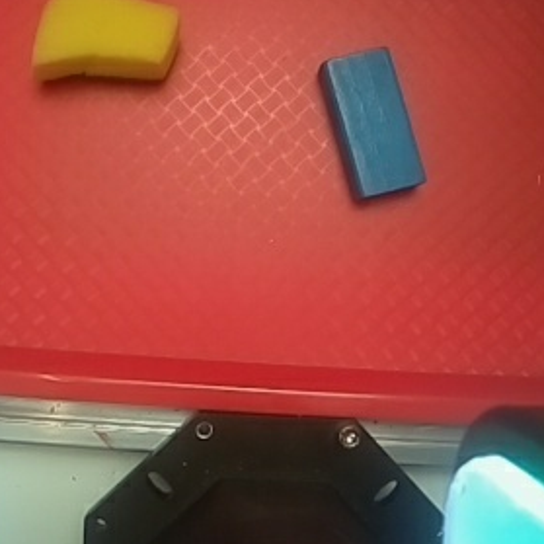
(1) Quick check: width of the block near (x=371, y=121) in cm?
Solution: 3.2 cm
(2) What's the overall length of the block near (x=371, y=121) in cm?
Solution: 6.2 cm
